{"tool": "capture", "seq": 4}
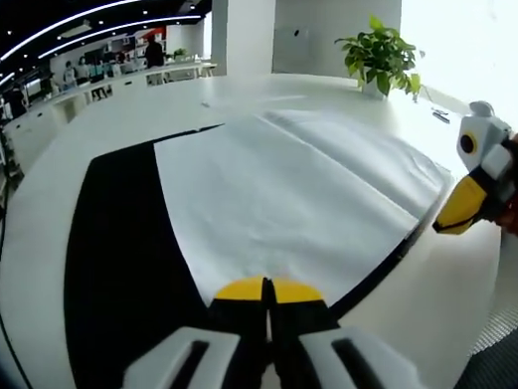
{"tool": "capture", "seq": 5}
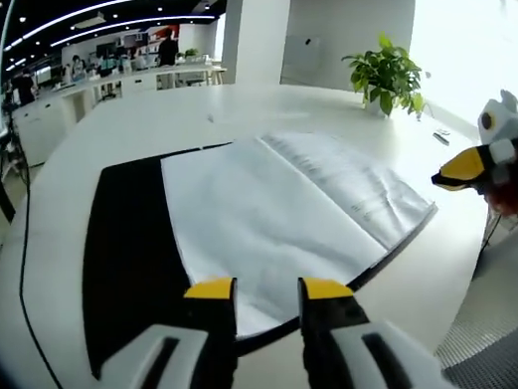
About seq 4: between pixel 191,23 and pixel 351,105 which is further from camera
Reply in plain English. Pixel 191,23 lies farther out.
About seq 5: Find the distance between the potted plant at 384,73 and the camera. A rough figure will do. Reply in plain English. 0.62 meters or so.
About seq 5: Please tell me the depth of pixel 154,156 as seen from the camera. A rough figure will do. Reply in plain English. Its depth is about 0.33 meters.
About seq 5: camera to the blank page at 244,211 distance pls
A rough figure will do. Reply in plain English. 0.24 meters, roughly.
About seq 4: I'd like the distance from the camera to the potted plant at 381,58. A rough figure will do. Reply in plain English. Depth: 0.58 meters.
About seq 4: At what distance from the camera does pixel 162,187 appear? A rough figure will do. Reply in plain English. It's about 0.20 meters away.
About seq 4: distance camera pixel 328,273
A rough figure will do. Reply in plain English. I'd estimate 0.13 meters.
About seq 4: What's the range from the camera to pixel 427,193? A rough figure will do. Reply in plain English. About 0.18 meters.
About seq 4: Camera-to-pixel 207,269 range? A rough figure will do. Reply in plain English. Estimated at 0.13 meters.
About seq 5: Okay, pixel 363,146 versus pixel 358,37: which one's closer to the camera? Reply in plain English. Closer: pixel 363,146
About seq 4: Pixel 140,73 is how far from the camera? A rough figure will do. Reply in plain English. 1.82 meters, roughly.
